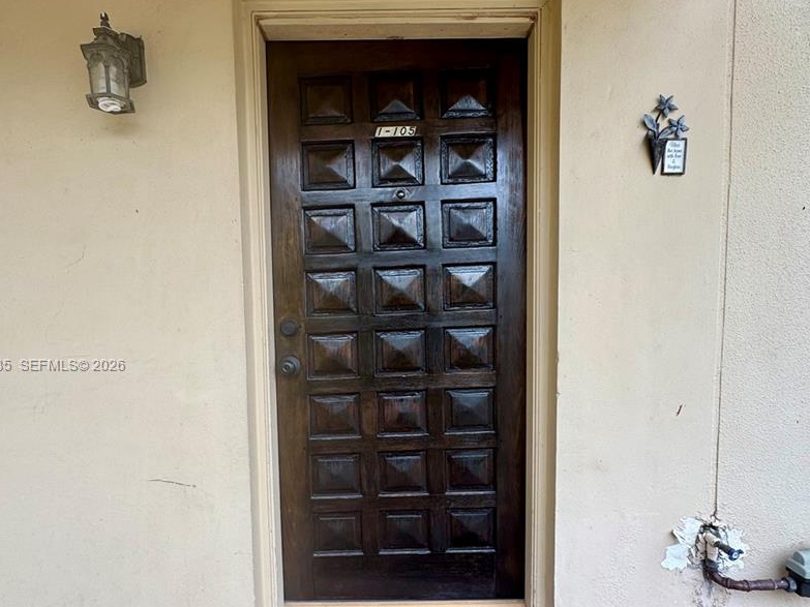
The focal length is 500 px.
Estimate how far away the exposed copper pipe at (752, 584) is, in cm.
161.1
